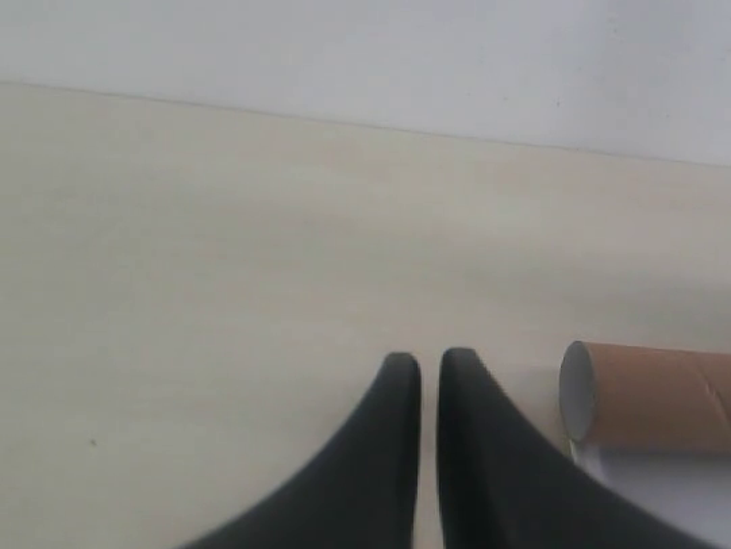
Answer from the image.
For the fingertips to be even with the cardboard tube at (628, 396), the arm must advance 17.6 centimeters.
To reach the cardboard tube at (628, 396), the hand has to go right.
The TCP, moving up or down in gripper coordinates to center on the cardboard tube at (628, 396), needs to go 10.6 centimeters down.
